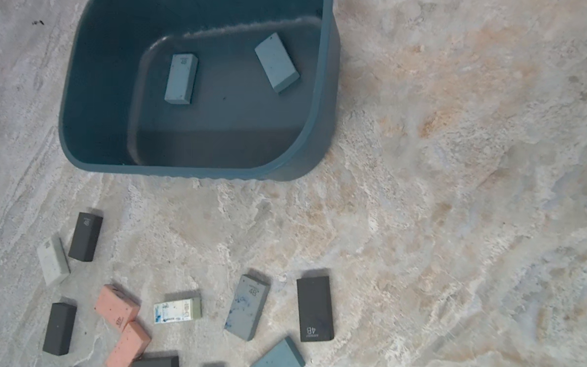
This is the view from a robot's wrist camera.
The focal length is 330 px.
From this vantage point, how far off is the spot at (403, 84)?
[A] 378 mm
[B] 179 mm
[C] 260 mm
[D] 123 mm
C
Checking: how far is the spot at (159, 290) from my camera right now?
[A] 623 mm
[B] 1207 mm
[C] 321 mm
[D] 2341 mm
C
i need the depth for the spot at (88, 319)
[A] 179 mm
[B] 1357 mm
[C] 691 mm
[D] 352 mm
D
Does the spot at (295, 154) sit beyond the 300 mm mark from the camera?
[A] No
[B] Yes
A
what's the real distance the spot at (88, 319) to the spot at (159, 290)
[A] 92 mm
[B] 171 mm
A
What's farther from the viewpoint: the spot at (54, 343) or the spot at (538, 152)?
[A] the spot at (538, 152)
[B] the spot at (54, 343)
B
